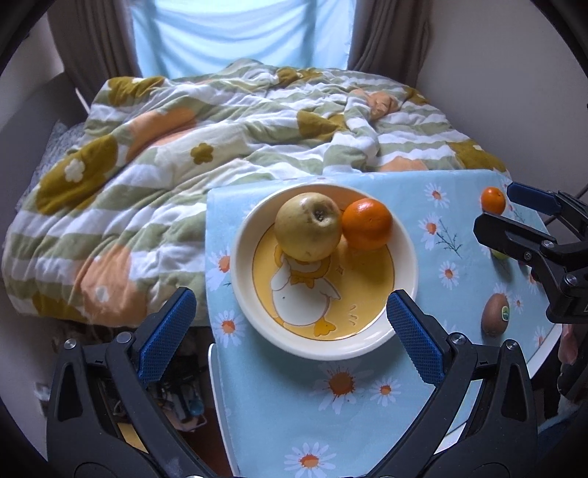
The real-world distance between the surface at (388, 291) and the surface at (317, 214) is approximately 0.120 metres.
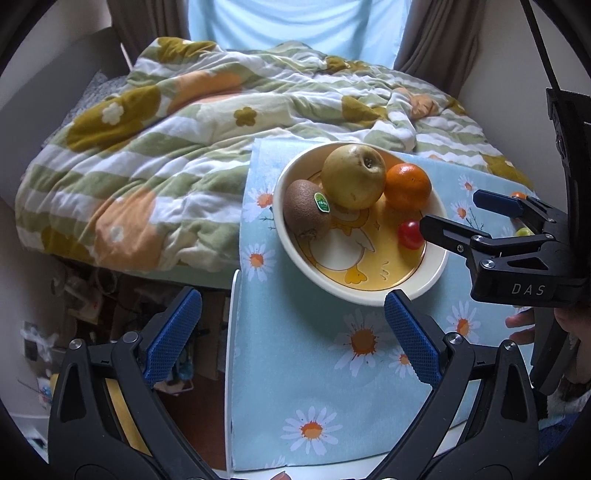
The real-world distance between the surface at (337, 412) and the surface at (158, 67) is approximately 1.072 metres.
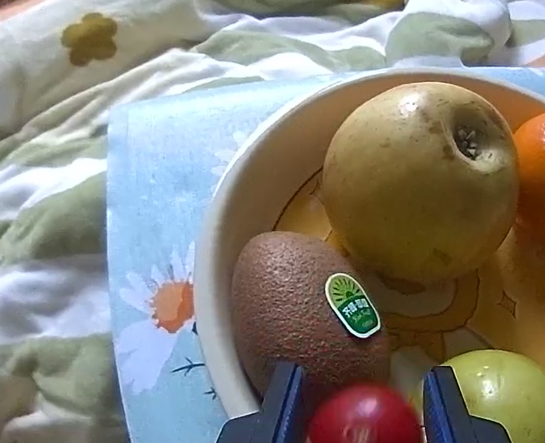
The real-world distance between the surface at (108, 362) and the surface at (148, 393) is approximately 0.193 metres.
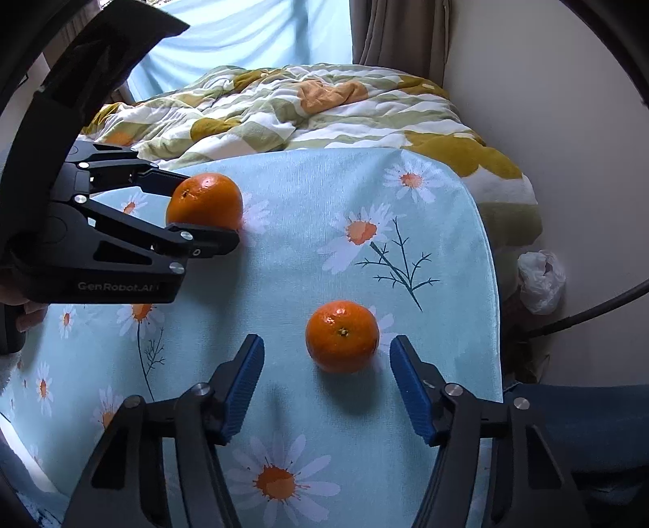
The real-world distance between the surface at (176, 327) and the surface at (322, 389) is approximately 0.105 metres.
